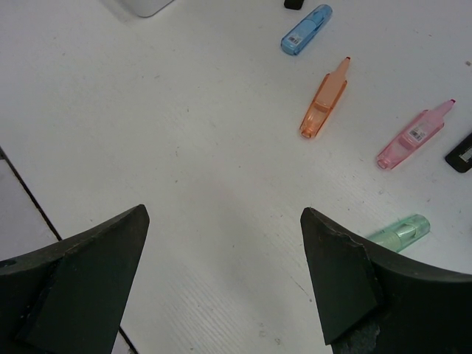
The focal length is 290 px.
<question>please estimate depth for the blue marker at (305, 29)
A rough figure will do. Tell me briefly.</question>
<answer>Depth: 35 cm.</answer>
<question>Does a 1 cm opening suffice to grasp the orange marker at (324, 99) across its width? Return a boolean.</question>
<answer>false</answer>
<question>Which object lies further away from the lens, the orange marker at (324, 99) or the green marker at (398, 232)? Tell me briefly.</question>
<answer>The orange marker.</answer>
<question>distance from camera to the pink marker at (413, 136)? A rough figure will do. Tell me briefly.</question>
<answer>Estimated at 30 cm.</answer>
